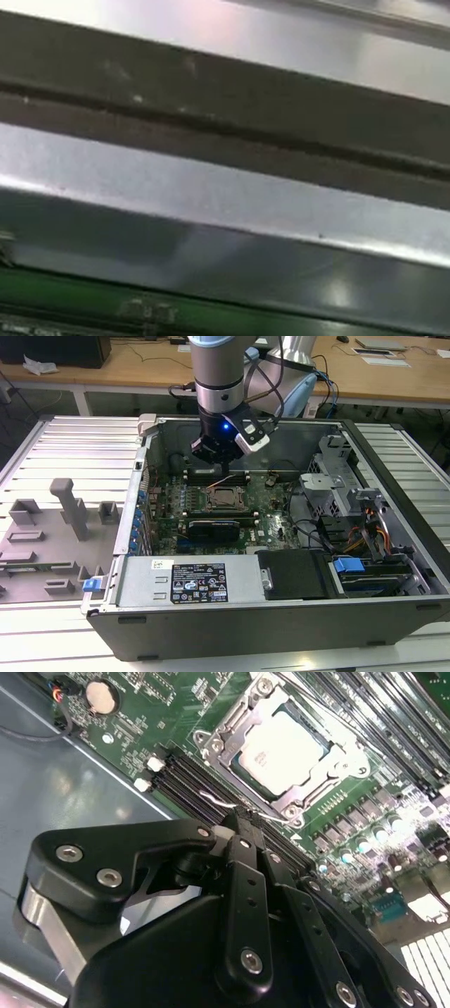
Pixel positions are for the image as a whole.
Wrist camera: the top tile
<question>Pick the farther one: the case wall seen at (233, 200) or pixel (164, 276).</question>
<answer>pixel (164, 276)</answer>
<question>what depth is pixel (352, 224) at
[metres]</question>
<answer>The camera is 0.076 metres from pixel (352, 224).</answer>
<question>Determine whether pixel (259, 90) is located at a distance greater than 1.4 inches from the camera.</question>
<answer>Yes.</answer>
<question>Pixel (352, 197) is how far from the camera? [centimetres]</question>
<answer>About 7.7 centimetres.</answer>
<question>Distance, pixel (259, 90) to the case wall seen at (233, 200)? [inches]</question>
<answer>Roughly 0.5 inches.</answer>
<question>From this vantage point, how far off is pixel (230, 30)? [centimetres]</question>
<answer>It's about 27.6 centimetres away.</answer>
